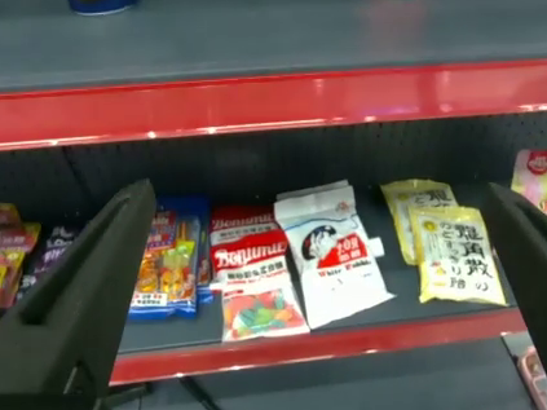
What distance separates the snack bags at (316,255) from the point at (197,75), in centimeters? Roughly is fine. 40 centimeters
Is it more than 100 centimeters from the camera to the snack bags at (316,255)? No
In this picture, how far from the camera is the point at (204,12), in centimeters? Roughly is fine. 41 centimeters or so.
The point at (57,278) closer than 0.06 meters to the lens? No
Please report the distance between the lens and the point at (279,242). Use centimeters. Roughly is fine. I'd estimate 67 centimeters.
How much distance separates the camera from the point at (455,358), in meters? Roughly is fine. Its depth is about 0.98 meters.
